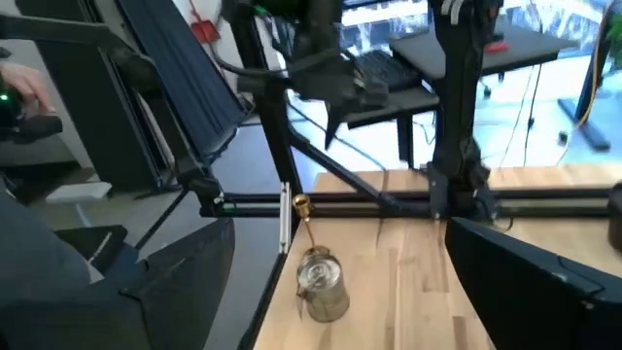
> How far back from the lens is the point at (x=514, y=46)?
The camera is 101.5 centimeters from the point at (x=514, y=46).
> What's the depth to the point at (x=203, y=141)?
Close to 305.9 centimeters.
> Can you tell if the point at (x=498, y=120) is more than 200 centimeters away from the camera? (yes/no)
Yes.
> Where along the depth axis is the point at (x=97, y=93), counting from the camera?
The point at (x=97, y=93) sits about 242.6 centimeters away.
